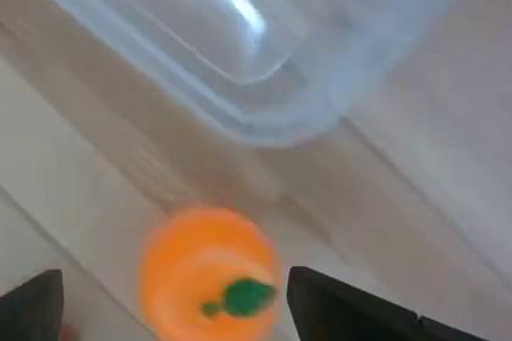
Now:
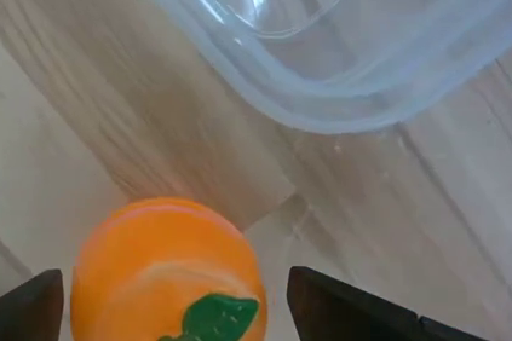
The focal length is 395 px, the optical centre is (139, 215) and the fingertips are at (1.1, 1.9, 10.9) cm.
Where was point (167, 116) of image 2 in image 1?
[181, 148]
